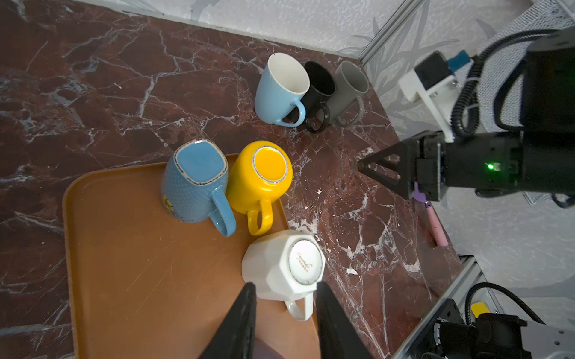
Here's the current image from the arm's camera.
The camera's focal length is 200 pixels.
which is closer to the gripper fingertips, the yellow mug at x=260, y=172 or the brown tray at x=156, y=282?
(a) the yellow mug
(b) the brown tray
(a) the yellow mug
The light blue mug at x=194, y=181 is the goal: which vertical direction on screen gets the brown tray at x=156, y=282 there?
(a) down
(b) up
(b) up
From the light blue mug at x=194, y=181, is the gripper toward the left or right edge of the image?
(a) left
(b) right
(b) right
